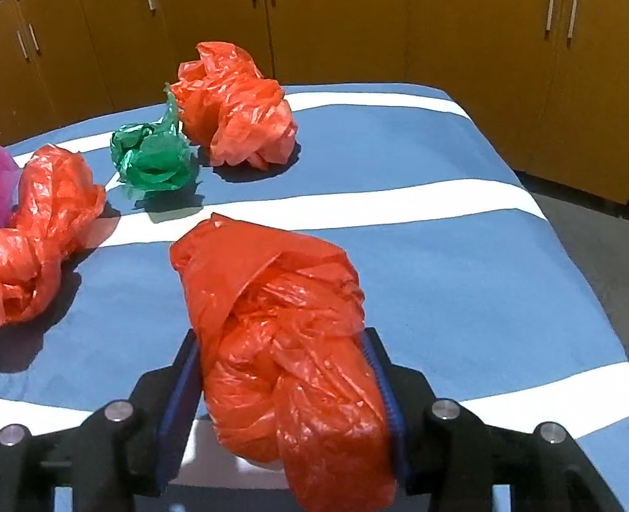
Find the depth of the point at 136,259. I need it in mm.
194 mm
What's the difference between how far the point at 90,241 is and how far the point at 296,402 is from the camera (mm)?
120 mm
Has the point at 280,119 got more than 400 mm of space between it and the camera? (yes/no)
No
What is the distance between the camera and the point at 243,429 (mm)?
91 mm
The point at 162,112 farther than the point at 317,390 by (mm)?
235 mm
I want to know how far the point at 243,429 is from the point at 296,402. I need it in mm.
18 mm
